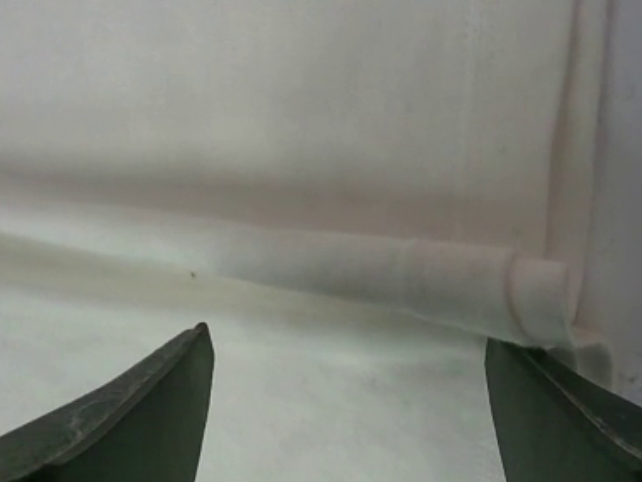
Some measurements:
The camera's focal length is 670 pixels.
A string stretched from the point at (600,252) to the point at (602,262) would measure 0.2 cm.
Looking through the camera, the point at (602,262) is about 13.3 cm away.
Measured from the camera, the point at (563,255) is 13.6 cm away.
